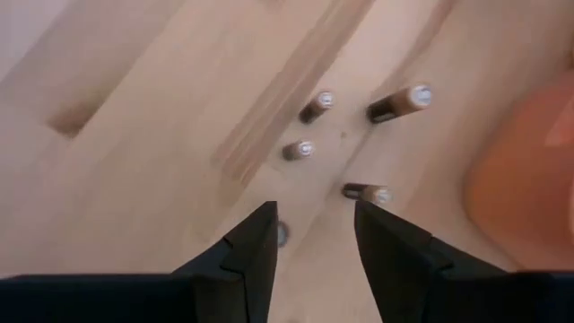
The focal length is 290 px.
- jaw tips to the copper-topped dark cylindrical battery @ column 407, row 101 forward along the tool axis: 4.8 cm
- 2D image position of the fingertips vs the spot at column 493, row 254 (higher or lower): Higher
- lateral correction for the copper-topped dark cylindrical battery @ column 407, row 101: Right
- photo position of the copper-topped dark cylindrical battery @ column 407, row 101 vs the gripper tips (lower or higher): Higher
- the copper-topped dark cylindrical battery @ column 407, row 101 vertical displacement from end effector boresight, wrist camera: 3.4 cm up
